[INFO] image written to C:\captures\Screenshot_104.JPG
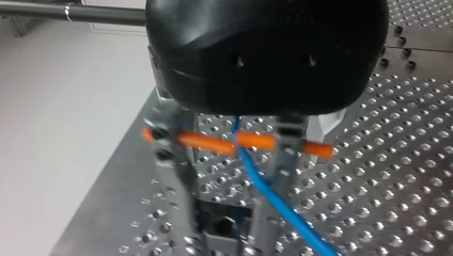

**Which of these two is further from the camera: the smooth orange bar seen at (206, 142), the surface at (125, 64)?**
The surface at (125, 64) is the farther one.

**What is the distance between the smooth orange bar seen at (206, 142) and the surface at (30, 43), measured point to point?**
~220.1 cm

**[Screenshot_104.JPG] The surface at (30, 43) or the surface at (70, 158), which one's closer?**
I'd say the surface at (70, 158).

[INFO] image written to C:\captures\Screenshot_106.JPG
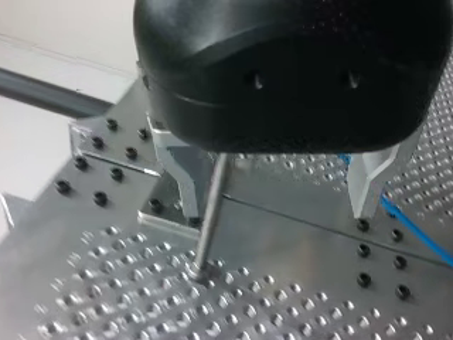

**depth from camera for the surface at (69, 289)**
27.9 cm.

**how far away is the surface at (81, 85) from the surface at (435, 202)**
It's about 148.6 cm.

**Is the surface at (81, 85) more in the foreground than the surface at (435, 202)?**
no

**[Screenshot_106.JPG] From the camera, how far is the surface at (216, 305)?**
About 28.9 cm.

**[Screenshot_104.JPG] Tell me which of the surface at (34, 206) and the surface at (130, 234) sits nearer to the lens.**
Going with the surface at (130, 234).

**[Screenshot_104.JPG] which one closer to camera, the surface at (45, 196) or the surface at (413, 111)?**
It looks like the surface at (413, 111) is nearer.

